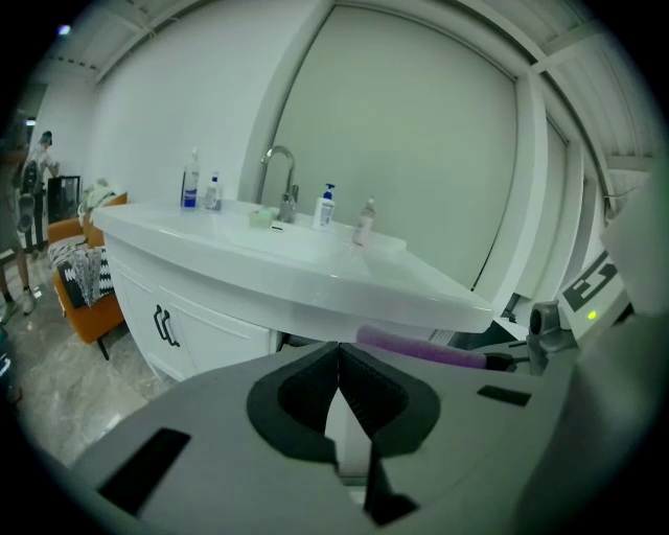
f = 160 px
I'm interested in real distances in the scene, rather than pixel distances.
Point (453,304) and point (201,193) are 0.949 m apart.
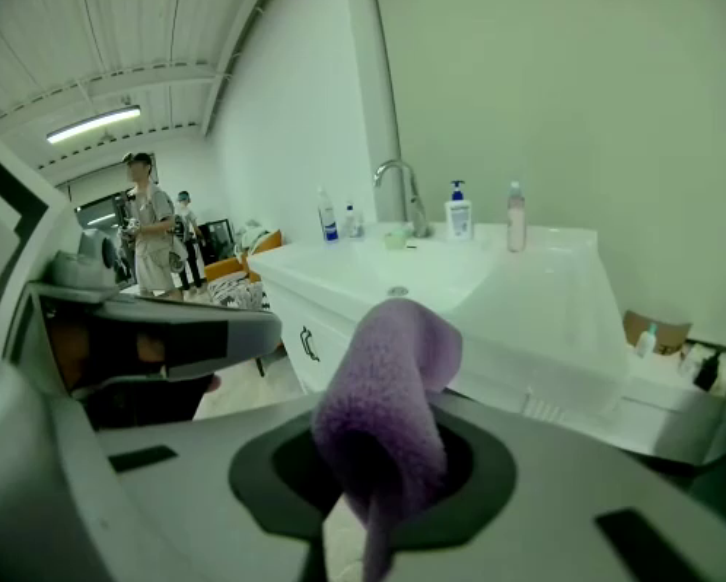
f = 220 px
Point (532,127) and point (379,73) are 0.693 m apart.
